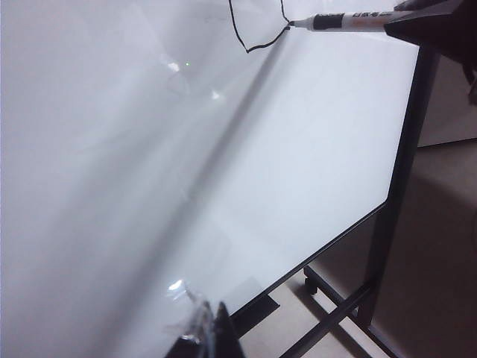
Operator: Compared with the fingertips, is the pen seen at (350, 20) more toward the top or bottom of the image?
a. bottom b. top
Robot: b. top
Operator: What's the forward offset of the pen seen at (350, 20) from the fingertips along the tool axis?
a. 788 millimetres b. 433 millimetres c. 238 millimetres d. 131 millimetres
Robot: c. 238 millimetres
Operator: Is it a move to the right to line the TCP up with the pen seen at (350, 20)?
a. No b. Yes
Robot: b. Yes
